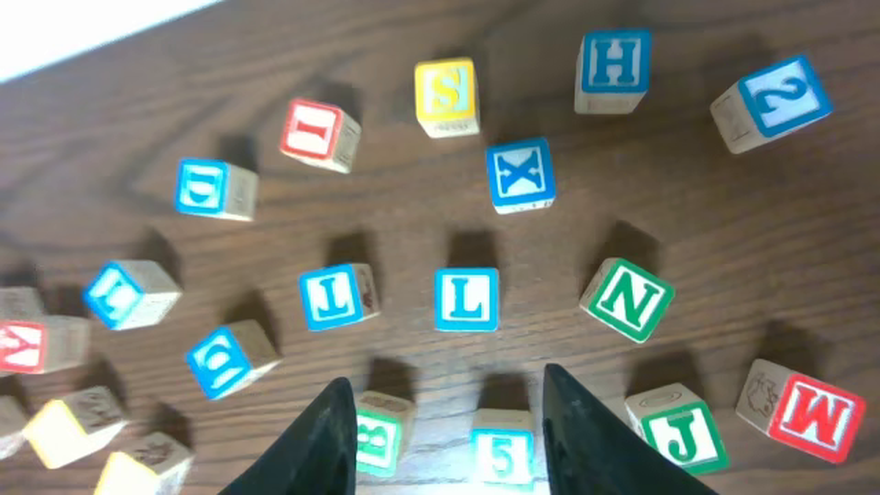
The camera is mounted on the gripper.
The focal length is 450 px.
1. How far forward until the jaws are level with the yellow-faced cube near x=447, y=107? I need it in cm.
16.1 centimeters
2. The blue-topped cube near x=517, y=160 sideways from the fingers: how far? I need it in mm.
39 millimeters to the right
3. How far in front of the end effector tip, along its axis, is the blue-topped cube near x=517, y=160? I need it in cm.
14.3 centimeters
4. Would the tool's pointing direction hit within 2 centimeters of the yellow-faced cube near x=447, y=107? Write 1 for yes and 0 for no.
0
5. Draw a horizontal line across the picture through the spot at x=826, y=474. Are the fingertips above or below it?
above
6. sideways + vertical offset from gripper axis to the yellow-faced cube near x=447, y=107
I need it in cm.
0.5 centimeters to the right; 4.1 centimeters up
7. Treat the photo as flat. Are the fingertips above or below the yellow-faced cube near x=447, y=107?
below
